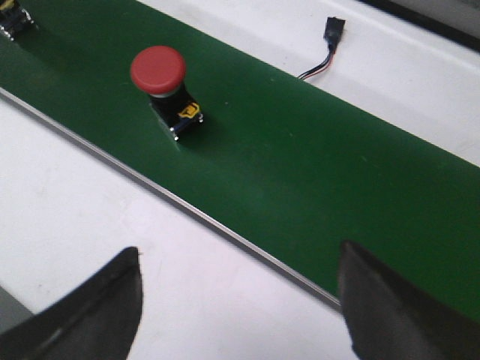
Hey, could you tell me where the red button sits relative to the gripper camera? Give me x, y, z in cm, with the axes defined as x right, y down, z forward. (-5.0, -6.6, 23.7)
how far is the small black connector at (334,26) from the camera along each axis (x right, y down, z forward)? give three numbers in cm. (10.7, -16.1, 41.4)
